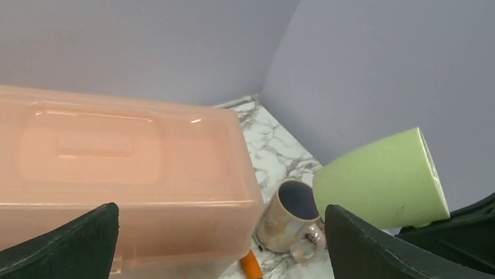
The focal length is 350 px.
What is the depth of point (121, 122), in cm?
44.9
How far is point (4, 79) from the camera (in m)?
0.50
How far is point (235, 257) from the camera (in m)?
0.48
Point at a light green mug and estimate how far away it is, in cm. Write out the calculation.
Pixel: (385, 181)
Edge pixels: (318, 209), (435, 171)
Size in pixels = sqrt((435 - 318)**2 + (209 - 171)**2) = 123 px
Actual size ~ 10.2 cm
Depth = focal length * actual size / size in pixels = 350 * 10.2 / 123 = 29.0 cm
